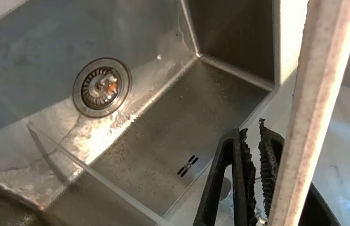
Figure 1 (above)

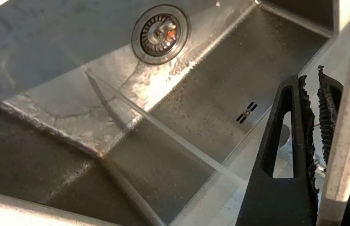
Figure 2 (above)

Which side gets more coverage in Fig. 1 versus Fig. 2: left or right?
right

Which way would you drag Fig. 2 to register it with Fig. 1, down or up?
down

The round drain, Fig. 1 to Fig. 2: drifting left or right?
right

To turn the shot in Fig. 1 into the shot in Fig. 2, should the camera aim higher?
no

